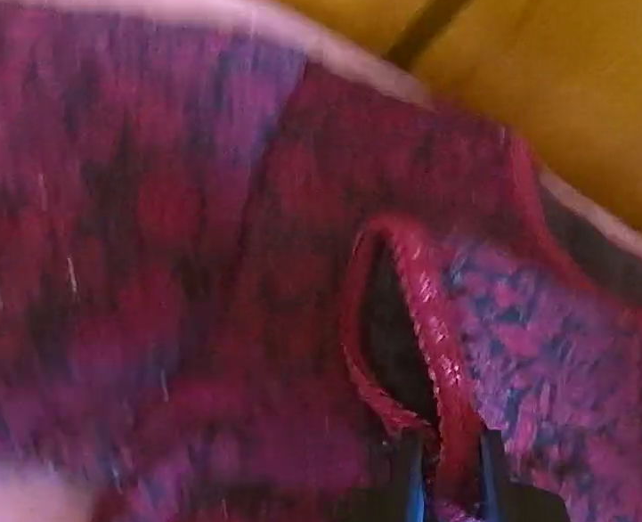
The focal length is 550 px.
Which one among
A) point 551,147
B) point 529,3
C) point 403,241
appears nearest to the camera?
point 403,241

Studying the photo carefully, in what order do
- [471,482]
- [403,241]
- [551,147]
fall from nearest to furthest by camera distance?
1. [471,482]
2. [403,241]
3. [551,147]

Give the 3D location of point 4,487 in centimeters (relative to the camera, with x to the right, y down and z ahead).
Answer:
(-8.0, 5.0, 10.9)

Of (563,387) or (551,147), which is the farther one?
(551,147)

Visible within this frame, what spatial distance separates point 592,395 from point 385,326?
0.09 metres

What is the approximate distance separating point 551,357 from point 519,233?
56mm

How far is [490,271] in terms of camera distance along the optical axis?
182 millimetres

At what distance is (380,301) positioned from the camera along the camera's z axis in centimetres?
16.2

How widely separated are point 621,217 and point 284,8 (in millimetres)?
281

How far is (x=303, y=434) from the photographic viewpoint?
0.14 meters

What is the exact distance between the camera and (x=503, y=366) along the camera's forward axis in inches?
6.73

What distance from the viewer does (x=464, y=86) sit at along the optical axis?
0.32m

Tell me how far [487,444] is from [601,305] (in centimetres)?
13.0

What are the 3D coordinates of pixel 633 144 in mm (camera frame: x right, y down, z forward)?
(200, -81, 313)

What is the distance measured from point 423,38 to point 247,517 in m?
0.27

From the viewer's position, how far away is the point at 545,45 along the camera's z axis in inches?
10.94

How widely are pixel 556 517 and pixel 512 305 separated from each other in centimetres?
10.8

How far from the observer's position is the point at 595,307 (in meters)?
0.21

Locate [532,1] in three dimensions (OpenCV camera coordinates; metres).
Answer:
(0.106, -0.144, 0.258)

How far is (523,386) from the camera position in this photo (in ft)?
0.56

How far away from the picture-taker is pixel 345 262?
0.565ft

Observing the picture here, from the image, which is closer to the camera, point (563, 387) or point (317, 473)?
point (317, 473)

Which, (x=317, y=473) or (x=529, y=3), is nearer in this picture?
(x=317, y=473)
